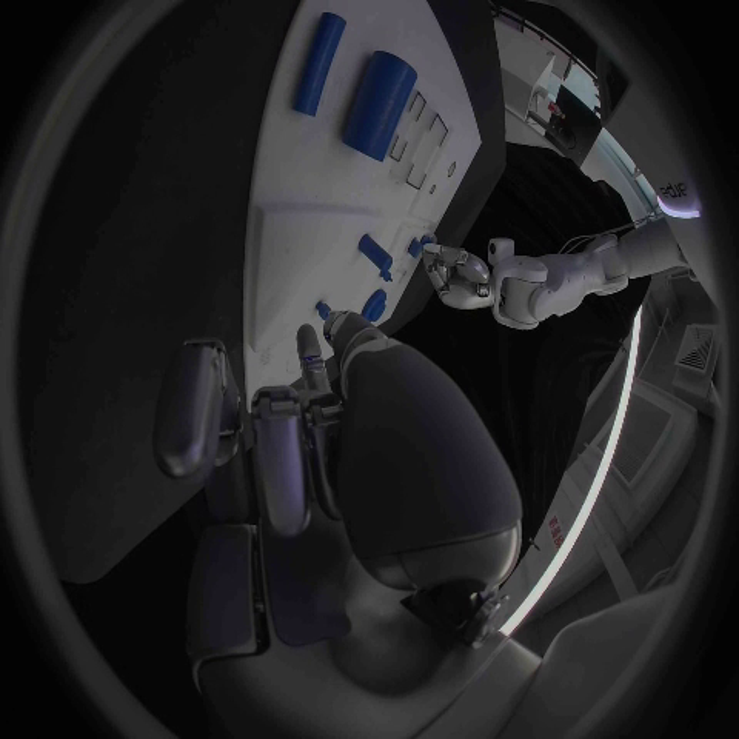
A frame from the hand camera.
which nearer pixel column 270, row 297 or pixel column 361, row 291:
pixel column 270, row 297
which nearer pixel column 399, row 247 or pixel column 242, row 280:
pixel column 242, row 280
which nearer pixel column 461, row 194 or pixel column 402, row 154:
pixel column 402, row 154
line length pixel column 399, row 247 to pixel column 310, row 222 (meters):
0.202
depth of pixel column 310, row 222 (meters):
0.136
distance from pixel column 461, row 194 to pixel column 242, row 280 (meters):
0.442
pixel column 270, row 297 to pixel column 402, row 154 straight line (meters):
0.158
